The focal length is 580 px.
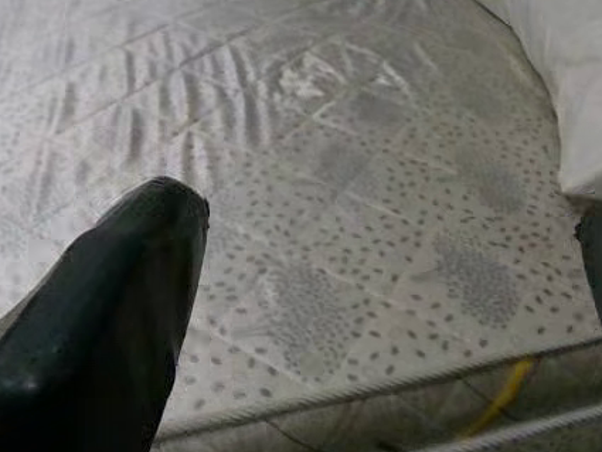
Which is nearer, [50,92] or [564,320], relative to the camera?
[564,320]

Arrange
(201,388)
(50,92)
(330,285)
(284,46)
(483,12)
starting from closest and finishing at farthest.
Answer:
(201,388)
(330,285)
(50,92)
(284,46)
(483,12)

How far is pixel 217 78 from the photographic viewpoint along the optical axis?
2.356 feet

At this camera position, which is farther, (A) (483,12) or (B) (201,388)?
(A) (483,12)

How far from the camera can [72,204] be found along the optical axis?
1.801 ft

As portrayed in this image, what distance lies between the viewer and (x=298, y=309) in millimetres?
473

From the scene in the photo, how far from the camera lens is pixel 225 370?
43.2 centimetres

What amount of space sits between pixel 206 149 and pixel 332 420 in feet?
1.040

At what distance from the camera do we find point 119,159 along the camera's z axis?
0.598 meters

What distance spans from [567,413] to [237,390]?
287mm

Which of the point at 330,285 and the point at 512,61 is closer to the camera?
the point at 330,285

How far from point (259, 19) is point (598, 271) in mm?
819

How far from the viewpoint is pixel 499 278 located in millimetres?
508

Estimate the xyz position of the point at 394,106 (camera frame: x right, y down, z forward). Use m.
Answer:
(0.115, -0.147, 0.695)

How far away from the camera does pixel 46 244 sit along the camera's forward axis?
513 mm

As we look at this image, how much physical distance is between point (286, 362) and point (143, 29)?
562 millimetres

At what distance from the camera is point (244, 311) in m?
0.470

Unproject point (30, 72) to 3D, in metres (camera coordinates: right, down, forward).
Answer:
(-0.327, -0.186, 0.706)

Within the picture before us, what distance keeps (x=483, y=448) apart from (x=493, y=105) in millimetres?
428

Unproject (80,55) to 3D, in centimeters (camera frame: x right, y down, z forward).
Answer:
(-28.3, -21.9, 74.2)

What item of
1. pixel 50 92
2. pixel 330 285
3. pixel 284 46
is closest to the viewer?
pixel 330 285

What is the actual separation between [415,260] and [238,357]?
0.597ft

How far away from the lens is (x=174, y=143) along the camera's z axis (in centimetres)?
61.9
